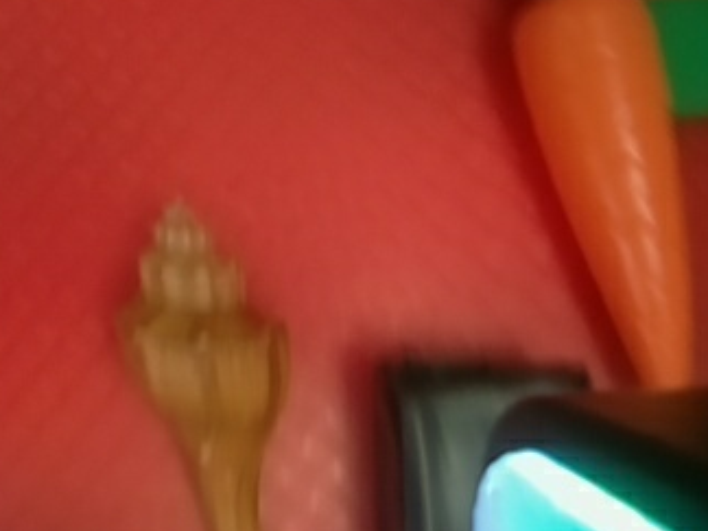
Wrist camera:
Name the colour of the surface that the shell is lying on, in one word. Red
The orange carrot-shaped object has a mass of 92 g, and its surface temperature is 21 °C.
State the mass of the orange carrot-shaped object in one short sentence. The orange carrot-shaped object has a mass of 92 g.
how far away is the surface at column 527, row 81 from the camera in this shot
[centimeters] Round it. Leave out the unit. 16
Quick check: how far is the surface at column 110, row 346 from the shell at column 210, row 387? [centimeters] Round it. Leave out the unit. 3
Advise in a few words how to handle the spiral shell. Grip gently to avoid chipping it.
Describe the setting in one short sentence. Several objects are lying on a flat, textured surface.
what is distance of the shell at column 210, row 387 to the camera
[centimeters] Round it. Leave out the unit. 13
